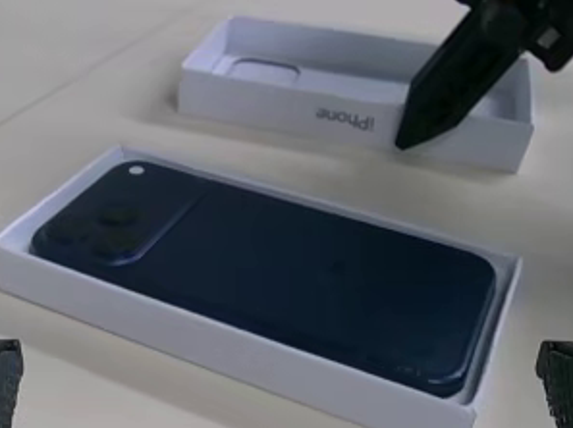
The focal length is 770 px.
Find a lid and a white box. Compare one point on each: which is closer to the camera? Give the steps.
Lid: at (328, 120), depth ≈ 39.0 cm
White box: at (230, 355), depth ≈ 24.6 cm
Compare the depths: 24.6 < 39.0
Closer: white box
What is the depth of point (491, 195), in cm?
35.6
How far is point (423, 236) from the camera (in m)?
0.29
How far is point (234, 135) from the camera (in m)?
0.40
